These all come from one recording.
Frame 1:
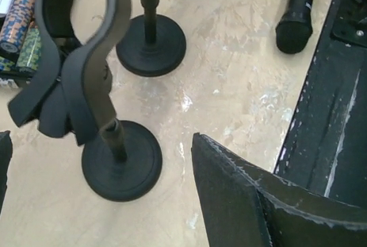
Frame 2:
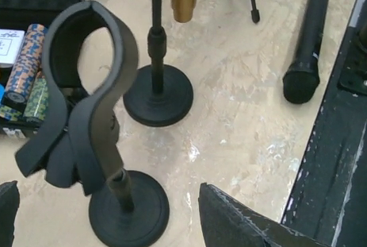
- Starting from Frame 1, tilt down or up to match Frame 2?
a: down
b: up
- b
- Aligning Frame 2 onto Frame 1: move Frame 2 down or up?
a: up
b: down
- a
